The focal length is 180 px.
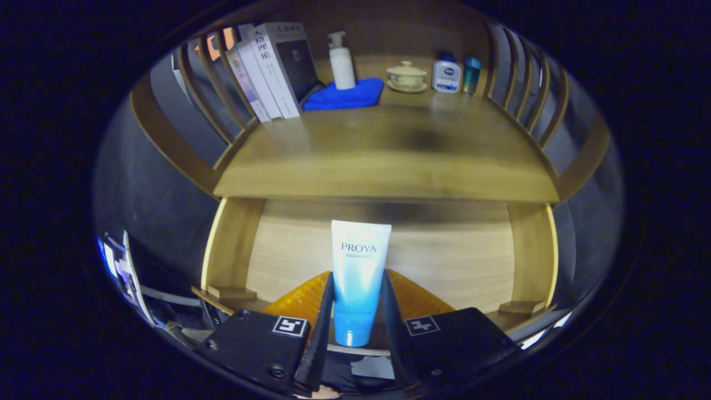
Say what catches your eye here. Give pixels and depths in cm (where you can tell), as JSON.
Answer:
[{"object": "blue cloth", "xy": [347, 94], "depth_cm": 27.8}, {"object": "small white bottle", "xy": [446, 72]}, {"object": "white-to-blue cosmetic tube", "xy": [358, 278], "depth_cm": 12.4}, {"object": "saucer", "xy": [409, 90], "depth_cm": 28.2}, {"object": "white pump bottle", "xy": [341, 61]}, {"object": "pulled-open wooden drawer", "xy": [472, 261], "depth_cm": 23.0}]

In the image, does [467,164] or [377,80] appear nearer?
[467,164]

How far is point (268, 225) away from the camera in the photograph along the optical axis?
0.310 meters

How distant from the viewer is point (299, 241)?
289mm

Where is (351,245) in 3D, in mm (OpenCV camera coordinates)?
(-7, 36, 129)

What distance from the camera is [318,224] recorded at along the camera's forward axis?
0.302 meters

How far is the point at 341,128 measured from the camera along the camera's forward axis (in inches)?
9.63

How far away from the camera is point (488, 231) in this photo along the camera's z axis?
24.9cm

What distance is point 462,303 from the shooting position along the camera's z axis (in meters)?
0.197

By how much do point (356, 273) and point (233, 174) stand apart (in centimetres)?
25.0

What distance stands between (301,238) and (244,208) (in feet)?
0.395

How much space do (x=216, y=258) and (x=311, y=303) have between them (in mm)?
213

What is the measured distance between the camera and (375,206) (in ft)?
0.997

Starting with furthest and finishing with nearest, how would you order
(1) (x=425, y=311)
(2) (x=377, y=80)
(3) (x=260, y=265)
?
(2) (x=377, y=80) > (3) (x=260, y=265) > (1) (x=425, y=311)

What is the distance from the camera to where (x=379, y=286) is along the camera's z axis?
12.7cm

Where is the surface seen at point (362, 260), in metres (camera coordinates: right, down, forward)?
(0.001, 0.049, 0.126)

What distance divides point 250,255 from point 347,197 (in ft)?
0.811

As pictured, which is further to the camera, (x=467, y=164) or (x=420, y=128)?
(x=420, y=128)
